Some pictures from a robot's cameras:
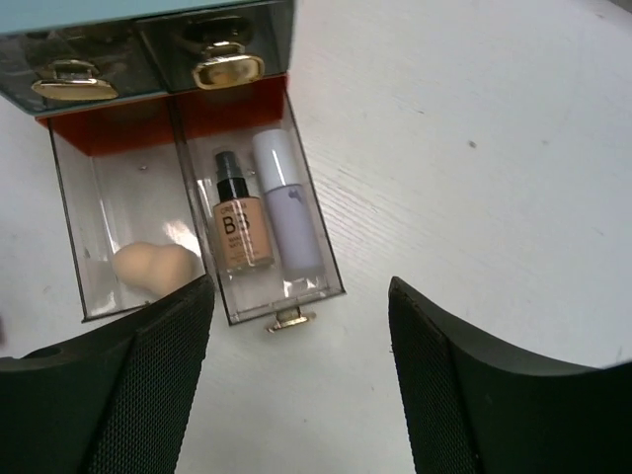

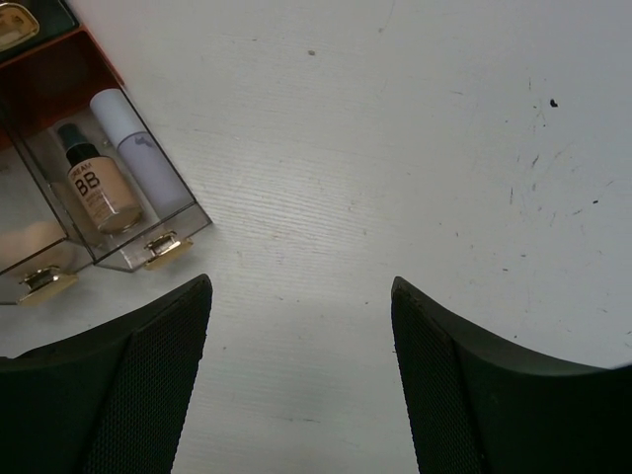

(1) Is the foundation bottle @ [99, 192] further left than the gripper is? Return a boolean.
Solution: true
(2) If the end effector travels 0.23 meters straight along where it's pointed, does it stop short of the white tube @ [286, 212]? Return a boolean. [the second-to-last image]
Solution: false
